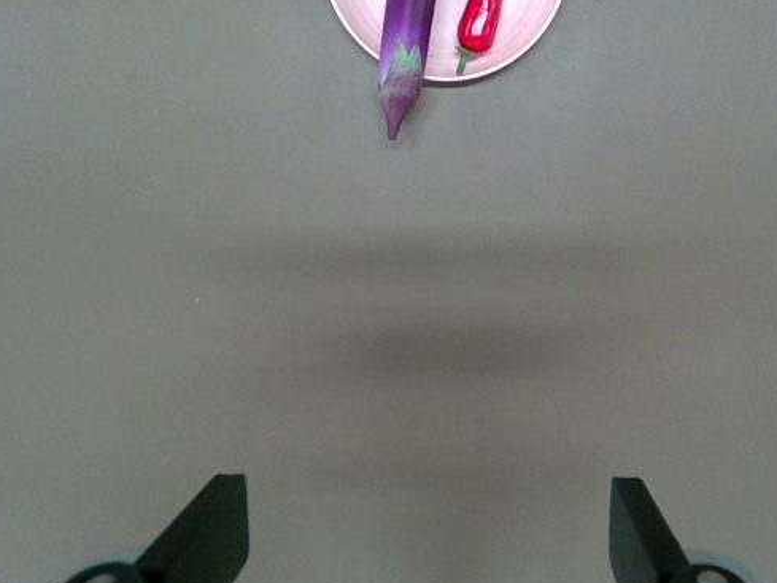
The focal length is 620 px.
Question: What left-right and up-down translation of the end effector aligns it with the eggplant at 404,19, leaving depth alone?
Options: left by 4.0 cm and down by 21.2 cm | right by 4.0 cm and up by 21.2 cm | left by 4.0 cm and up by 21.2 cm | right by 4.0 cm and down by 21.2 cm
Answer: left by 4.0 cm and up by 21.2 cm

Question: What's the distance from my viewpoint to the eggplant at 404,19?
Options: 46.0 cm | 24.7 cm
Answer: 46.0 cm

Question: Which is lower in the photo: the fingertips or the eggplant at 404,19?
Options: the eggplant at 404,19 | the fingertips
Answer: the fingertips

